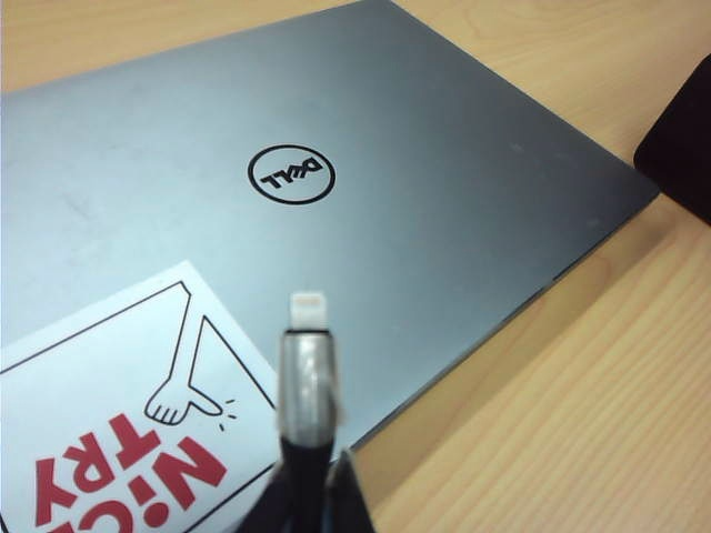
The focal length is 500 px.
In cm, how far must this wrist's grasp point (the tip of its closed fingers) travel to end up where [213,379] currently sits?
8.6

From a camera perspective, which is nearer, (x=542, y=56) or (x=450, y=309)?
(x=450, y=309)

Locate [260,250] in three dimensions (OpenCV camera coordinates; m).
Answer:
(-0.043, -0.007, 0.206)

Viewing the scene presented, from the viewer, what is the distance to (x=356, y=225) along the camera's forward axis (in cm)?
22.3

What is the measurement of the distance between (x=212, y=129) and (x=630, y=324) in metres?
0.220

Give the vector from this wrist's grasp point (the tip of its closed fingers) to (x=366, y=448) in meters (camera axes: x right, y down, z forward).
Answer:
(0.010, 0.028, 0.089)

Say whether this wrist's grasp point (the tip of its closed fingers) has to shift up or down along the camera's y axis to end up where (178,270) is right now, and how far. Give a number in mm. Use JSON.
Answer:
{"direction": "up", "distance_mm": 37}

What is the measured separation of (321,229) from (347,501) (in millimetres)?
149

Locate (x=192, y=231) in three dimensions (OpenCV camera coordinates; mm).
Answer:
(-70, -15, 206)

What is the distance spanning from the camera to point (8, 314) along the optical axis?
17.2cm

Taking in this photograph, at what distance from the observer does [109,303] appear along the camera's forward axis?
0.594 feet

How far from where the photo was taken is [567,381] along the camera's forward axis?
8.42 inches

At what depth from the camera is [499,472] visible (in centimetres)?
18.6

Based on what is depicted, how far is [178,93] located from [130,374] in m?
0.154

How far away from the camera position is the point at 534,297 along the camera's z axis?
21.8cm

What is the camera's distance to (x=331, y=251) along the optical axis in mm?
212

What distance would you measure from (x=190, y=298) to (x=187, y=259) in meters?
0.018

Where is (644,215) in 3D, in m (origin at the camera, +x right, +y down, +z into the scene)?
(0.159, -0.030, 0.287)

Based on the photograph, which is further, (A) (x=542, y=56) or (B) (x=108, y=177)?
(A) (x=542, y=56)

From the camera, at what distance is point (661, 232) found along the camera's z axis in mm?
281

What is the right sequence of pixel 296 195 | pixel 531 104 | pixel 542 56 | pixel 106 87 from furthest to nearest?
pixel 542 56 → pixel 531 104 → pixel 106 87 → pixel 296 195

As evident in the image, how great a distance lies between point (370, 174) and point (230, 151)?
0.220ft

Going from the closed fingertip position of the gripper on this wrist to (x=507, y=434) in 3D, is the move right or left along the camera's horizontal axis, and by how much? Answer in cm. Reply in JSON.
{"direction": "right", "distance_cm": 6.4}

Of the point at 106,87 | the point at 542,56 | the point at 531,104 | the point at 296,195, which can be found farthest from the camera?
the point at 542,56

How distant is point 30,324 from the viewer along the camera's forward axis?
172 mm

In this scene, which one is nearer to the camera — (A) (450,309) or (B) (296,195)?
(A) (450,309)

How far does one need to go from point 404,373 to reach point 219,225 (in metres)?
0.098
